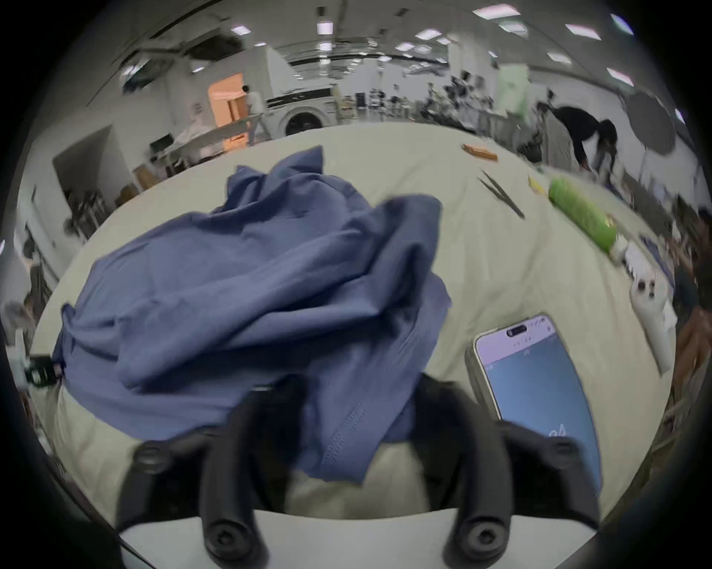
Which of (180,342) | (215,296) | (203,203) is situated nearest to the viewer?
(180,342)

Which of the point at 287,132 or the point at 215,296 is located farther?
the point at 287,132

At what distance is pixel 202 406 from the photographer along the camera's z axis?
9.2 cm

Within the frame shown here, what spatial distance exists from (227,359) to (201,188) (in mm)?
492

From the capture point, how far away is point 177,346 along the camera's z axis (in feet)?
0.27

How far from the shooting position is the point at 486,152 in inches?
15.37

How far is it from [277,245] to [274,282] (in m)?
0.06

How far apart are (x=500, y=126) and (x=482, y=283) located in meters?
6.26

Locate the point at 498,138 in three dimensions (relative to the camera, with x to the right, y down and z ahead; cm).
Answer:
(366.8, -376.7, 372.8)

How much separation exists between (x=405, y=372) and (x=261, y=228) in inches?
6.02

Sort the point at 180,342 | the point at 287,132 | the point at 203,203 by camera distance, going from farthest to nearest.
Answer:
the point at 287,132 > the point at 203,203 > the point at 180,342

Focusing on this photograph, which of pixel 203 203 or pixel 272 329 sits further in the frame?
pixel 203 203

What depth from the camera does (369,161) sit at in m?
0.33

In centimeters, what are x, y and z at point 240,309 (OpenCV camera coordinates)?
(-5.6, 1.2, 9.2)

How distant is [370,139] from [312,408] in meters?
0.60

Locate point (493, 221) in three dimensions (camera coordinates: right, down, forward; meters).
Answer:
(0.150, -0.070, 0.193)

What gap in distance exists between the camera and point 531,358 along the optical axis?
0.301 feet

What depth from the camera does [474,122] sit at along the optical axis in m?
3.40

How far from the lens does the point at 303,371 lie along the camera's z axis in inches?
3.65

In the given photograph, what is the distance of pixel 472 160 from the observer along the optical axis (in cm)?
35.2

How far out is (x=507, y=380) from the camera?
3.45 inches

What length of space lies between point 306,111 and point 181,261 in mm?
1909
